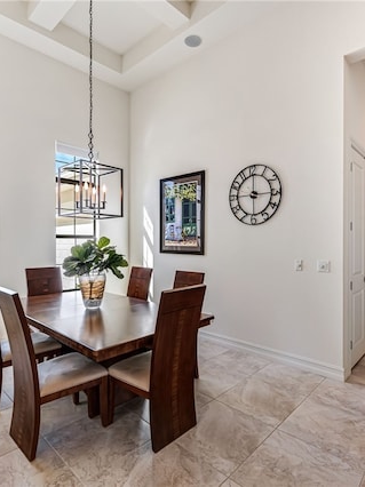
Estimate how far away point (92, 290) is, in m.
2.732
